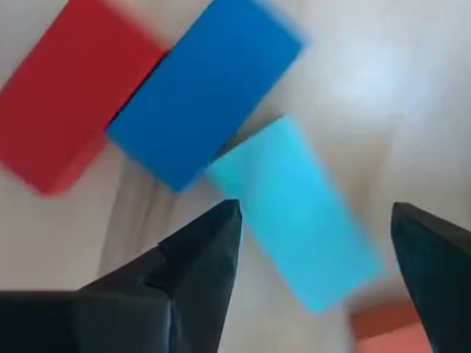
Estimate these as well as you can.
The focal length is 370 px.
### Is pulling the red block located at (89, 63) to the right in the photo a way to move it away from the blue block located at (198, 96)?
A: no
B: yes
A: no

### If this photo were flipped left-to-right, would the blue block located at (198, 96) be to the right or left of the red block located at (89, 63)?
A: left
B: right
A: left

